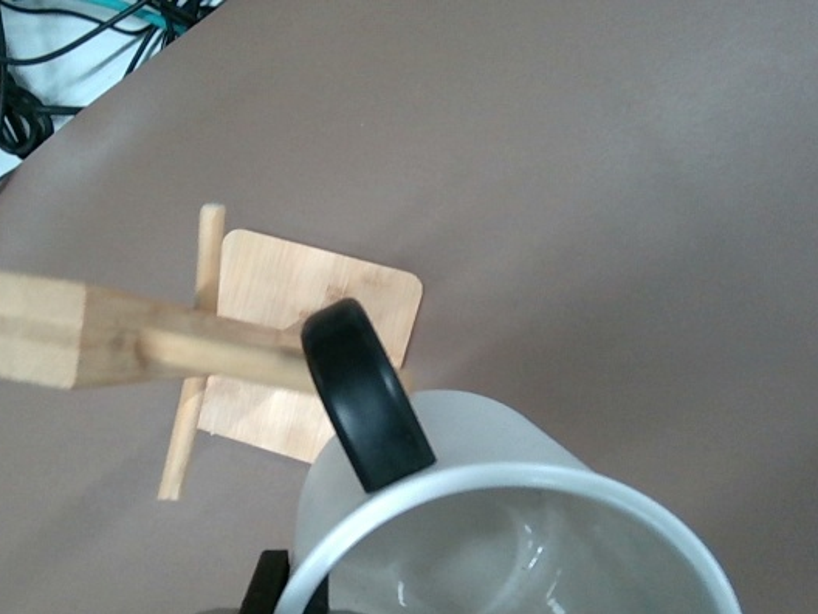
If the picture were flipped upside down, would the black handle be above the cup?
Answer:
no
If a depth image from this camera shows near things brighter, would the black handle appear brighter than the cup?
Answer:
yes
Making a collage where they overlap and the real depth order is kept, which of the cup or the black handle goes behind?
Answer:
the cup
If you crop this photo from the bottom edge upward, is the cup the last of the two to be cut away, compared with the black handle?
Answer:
no
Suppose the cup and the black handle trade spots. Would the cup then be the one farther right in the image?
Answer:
no
